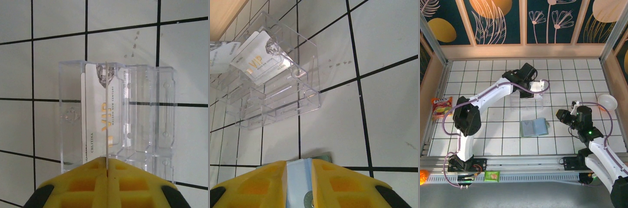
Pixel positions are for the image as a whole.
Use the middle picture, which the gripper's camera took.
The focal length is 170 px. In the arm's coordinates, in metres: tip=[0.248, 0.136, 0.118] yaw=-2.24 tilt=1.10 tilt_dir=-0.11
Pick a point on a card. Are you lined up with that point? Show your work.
Card: pixel (210, 56)
Where the gripper would land if lowered vertically: (381, 170)
Error right in the image ≈ -0.099 m
Error up in the image ≈ 0.118 m
Image right, in the arm's axes = (cos(yaw), sin(yaw)) = (cos(-2.24), sin(-2.24)) = (-0.620, -0.784)
Image up, in the arm's axes = (-sin(yaw), cos(yaw)) = (0.784, -0.620)
Move = error right × image right + error up × image up = -0.099 × (-0.620, -0.784) + 0.118 × (0.784, -0.620) = (0.154, 0.004) m
Goal = tip + move = (0.248, 0.136) + (0.154, 0.004) = (0.402, 0.140) m
Length of the move = √(0.154² + 0.004²) = 0.154 m
Lined up (within 0.02 m)? 0.154 ≥ 0.02, so no
